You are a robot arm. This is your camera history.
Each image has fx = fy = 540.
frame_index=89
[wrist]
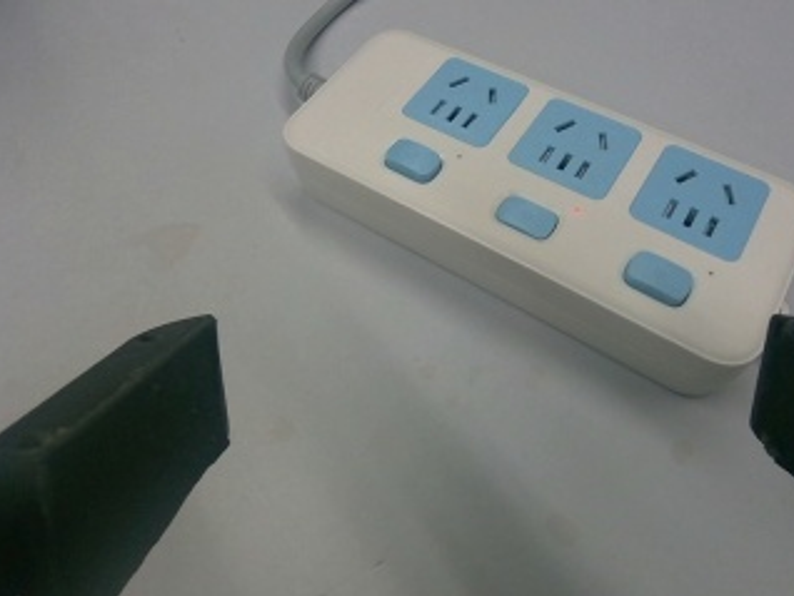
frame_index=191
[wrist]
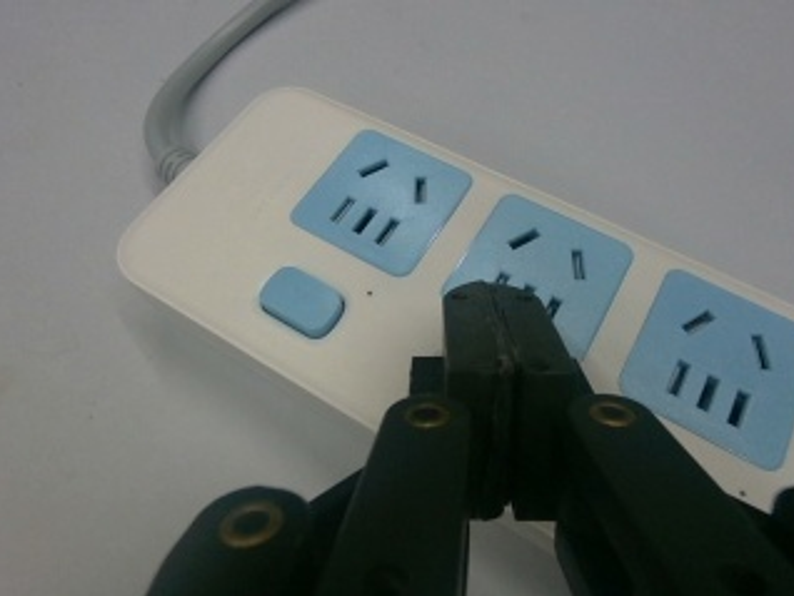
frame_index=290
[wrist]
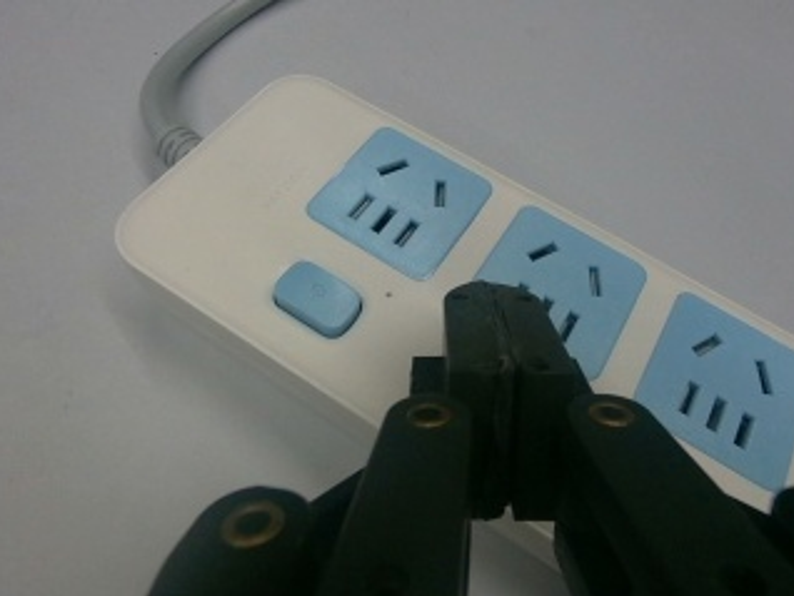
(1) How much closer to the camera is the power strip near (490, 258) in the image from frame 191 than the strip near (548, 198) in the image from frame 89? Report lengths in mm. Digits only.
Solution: 43
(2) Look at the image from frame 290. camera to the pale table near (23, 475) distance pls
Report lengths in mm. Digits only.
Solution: 120
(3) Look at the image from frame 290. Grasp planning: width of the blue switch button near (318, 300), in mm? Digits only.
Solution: 12
